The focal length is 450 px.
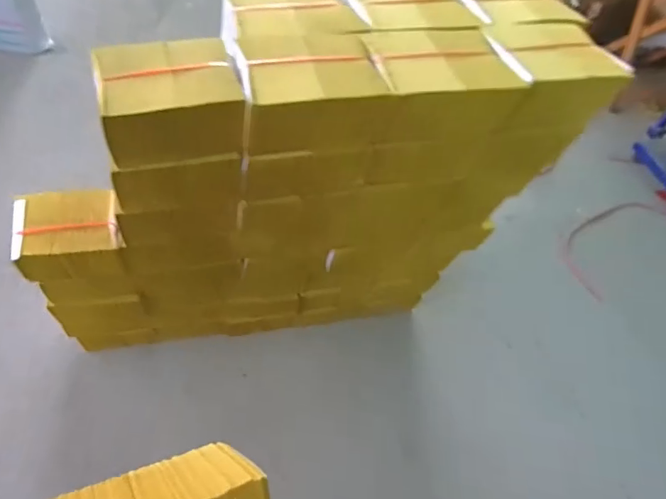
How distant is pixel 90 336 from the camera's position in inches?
44.76

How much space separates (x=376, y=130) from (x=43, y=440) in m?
1.176

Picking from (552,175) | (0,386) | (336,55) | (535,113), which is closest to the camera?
(336,55)

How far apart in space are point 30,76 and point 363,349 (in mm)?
1795

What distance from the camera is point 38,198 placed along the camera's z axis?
86.7 centimetres

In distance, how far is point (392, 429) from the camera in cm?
136.0

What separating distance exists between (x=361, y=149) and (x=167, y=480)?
0.620m

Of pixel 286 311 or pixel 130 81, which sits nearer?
pixel 130 81

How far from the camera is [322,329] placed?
1357 millimetres

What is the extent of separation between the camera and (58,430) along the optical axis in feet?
3.758

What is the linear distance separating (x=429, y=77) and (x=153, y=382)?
1095 millimetres

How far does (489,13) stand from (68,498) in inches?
39.06

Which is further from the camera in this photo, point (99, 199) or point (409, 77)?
point (99, 199)

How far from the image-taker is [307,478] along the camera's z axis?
1.294 metres

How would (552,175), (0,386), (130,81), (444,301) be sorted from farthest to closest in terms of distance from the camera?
1. (552,175)
2. (444,301)
3. (0,386)
4. (130,81)

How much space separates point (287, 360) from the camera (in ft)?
4.474

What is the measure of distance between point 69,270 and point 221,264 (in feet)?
1.171

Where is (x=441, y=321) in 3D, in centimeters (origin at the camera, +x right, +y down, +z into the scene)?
(41.0, 28.4, 188.3)

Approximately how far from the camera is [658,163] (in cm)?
203.9

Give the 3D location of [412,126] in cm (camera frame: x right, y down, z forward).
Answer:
(13.1, -21.5, 81.0)

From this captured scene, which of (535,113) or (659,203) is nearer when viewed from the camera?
(535,113)

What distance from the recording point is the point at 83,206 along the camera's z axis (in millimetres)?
894

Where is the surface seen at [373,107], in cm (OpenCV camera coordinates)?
(6.0, -23.3, 74.6)
